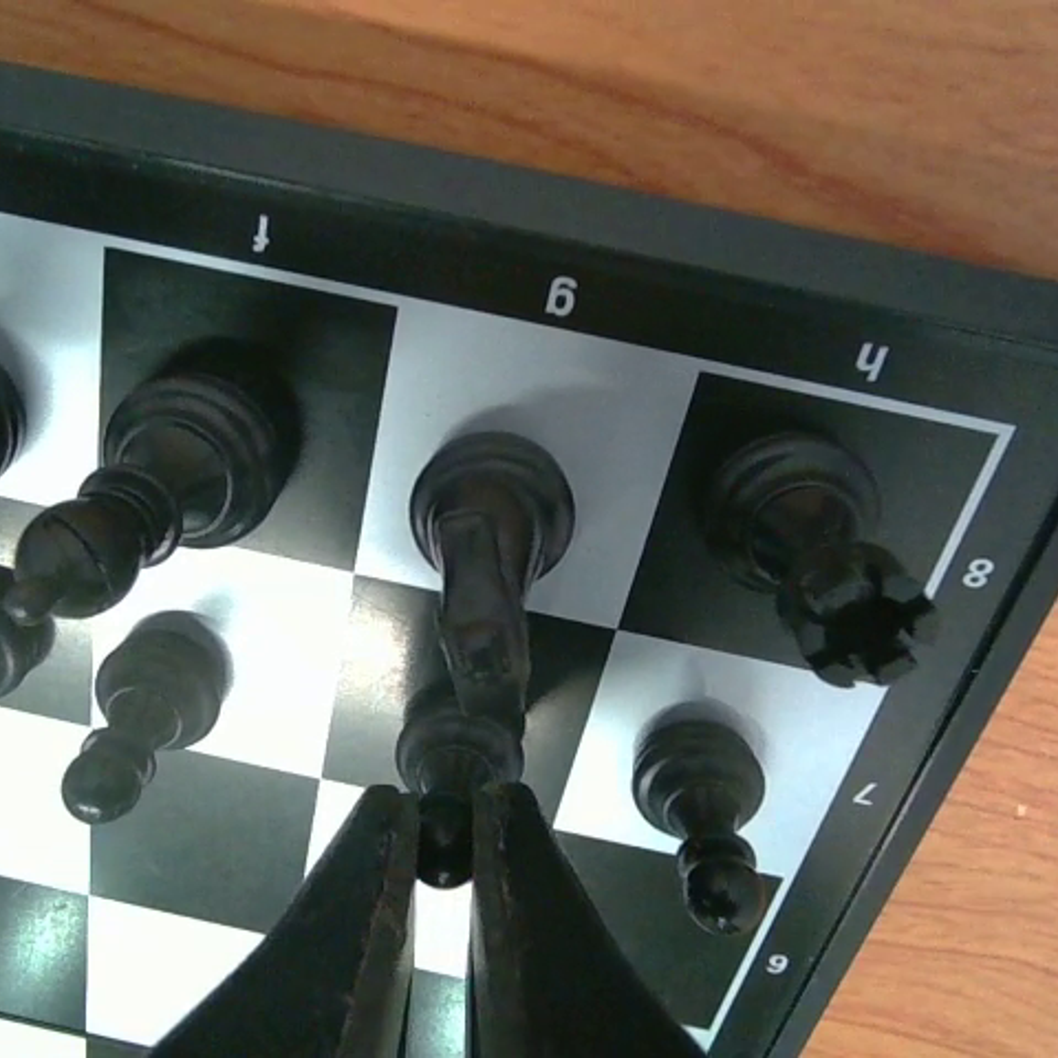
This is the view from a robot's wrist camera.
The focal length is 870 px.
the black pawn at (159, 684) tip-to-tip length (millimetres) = 25
